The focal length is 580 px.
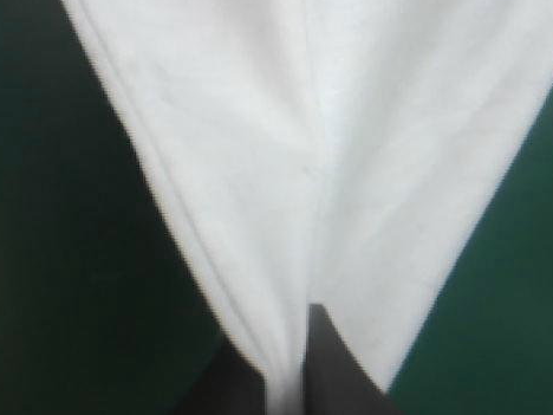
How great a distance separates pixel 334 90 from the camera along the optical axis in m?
0.172

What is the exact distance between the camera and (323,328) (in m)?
0.104

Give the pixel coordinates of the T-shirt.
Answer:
[323, 138]

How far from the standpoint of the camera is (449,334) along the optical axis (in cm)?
20.4

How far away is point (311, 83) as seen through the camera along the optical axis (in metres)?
0.168

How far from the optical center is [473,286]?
20.2 centimetres

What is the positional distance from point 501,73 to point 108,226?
0.132 m

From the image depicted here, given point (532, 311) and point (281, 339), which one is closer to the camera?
point (281, 339)

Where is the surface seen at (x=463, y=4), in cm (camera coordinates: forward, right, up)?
(18.0, 5.8, 6.3)

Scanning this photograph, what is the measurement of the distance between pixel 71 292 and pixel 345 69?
103 millimetres

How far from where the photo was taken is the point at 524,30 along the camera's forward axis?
18.8 cm

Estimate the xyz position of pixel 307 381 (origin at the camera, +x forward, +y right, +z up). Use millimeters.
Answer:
(89, 5, -26)

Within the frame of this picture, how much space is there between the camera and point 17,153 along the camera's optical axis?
160 mm

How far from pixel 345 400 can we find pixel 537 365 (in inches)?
6.33

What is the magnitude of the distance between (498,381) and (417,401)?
3.1 cm

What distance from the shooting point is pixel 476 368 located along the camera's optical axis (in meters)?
0.209

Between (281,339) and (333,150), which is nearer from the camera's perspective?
(281,339)
